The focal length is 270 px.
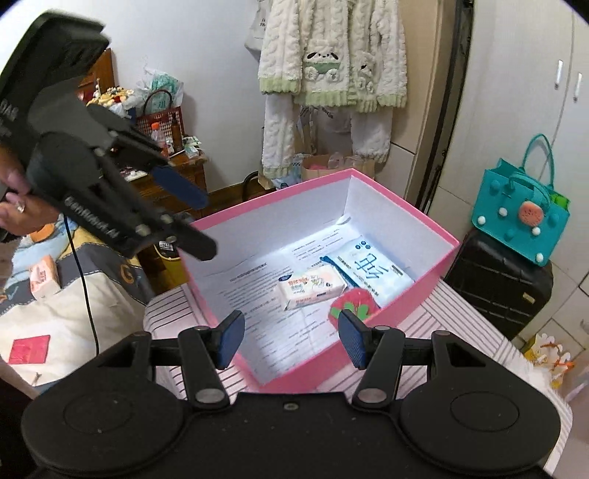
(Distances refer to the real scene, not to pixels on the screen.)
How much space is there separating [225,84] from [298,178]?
0.651 m

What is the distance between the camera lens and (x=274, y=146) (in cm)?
94.4

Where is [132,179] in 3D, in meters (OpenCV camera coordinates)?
(-0.603, -0.288, 0.898)

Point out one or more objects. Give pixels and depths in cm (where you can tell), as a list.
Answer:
- small tissue pack [310, 287]: 35.4 cm
- pink box [412, 295]
- strawberry plush [354, 305]
- blue wipes pack [372, 272]: 38.6 cm

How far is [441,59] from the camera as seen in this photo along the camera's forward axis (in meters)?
0.753

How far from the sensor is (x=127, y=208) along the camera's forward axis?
0.128 meters

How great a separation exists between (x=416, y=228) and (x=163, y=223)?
1.045ft

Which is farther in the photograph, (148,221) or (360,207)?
(360,207)

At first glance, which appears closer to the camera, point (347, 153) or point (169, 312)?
point (169, 312)

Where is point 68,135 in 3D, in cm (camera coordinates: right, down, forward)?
(-13.2, -7.2, 11.2)

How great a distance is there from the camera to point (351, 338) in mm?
114

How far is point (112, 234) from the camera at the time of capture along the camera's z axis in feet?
0.400

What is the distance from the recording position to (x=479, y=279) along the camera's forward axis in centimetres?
71.9

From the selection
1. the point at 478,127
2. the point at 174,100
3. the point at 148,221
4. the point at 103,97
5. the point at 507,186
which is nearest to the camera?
the point at 148,221

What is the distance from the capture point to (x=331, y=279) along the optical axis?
36.5 cm

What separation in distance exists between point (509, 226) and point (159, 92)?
4.610 ft

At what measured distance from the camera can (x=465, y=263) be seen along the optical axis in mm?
743

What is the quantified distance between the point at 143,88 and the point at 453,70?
1148 mm
